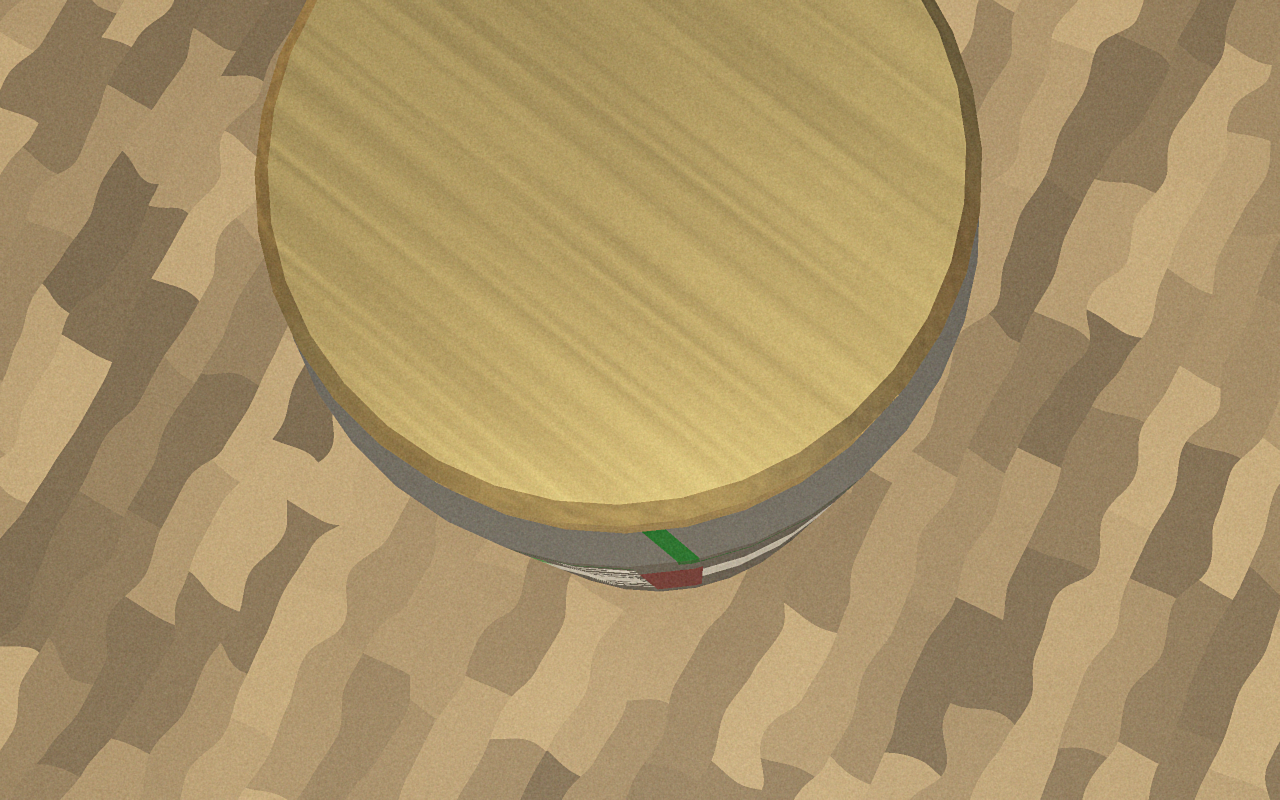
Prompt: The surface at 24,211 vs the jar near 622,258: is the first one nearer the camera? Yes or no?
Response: no

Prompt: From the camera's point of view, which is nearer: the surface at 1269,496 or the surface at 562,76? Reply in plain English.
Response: The surface at 562,76 is closer to the camera.

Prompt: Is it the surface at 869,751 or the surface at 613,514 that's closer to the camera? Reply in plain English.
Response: Going with the surface at 613,514.

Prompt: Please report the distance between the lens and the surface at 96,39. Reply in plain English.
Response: The depth is 309 mm.

